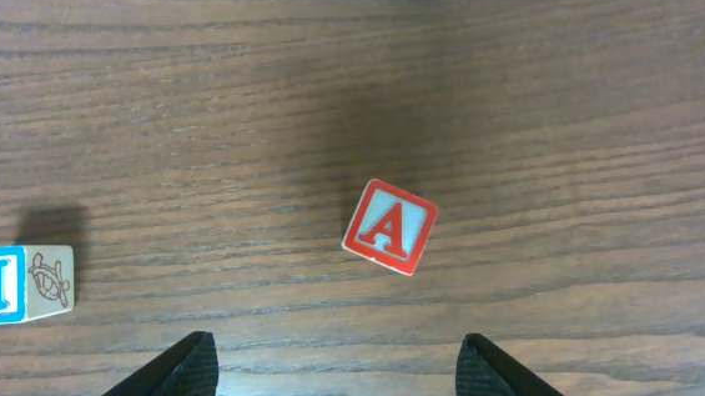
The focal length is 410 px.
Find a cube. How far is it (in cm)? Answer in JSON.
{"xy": [10, 281], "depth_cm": 15.4}
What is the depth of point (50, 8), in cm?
19.5
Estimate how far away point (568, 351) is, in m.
0.184
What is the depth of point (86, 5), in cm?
19.5
